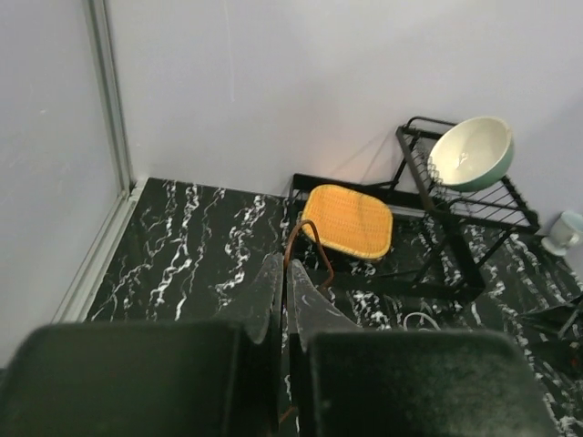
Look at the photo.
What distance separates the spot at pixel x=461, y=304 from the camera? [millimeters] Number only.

763

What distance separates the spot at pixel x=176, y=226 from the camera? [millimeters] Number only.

761

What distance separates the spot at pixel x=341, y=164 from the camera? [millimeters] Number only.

835

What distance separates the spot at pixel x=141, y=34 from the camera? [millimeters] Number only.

631

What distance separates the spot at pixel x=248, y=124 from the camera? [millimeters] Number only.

758

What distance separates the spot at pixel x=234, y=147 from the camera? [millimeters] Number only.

802

